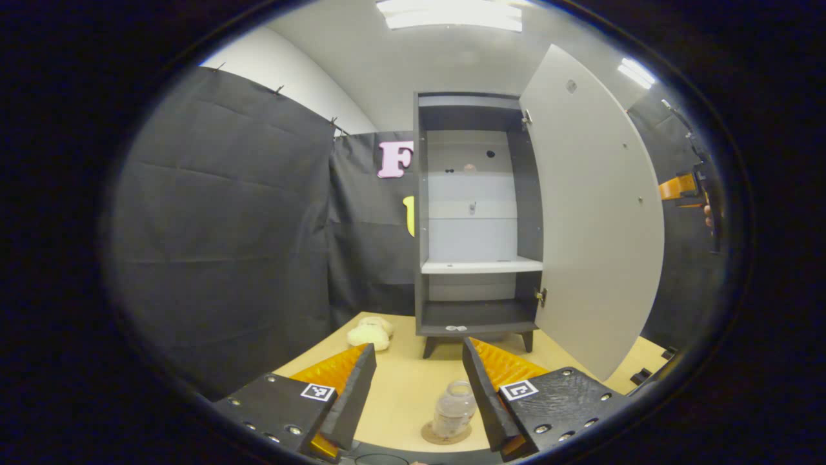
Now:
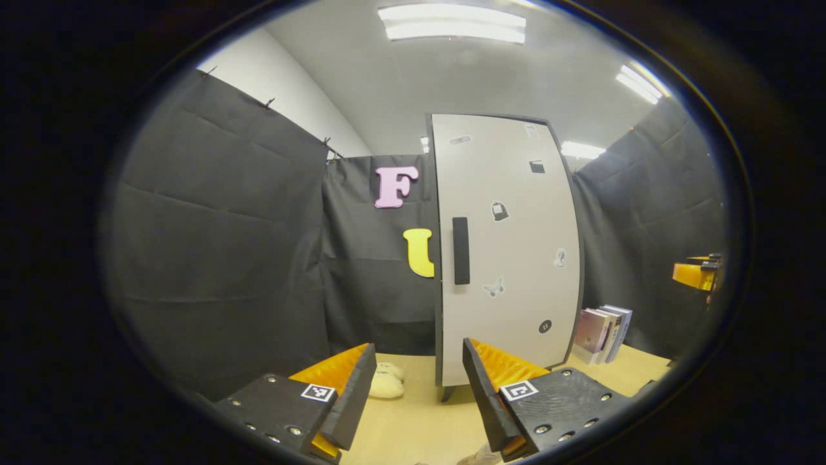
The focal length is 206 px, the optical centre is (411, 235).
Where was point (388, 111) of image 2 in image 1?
[393, 91]
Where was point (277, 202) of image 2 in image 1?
[287, 172]
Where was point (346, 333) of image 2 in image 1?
[346, 294]
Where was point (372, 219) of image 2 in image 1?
[375, 188]
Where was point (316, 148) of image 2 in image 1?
[324, 127]
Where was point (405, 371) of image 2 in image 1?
[394, 327]
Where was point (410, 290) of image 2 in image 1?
[407, 252]
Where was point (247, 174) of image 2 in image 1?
[260, 148]
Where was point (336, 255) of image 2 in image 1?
[340, 220]
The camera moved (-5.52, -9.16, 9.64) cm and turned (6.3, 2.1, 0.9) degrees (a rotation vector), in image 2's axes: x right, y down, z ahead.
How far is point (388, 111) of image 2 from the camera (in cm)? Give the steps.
Same point in image 1: (393, 91)
Lens distortion: too large to triangulate
Depth by eye ≈ 225.8 cm
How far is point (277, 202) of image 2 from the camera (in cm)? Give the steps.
Same point in image 1: (287, 172)
Lens distortion: too large to triangulate
Depth by eye ≈ 88.4 cm
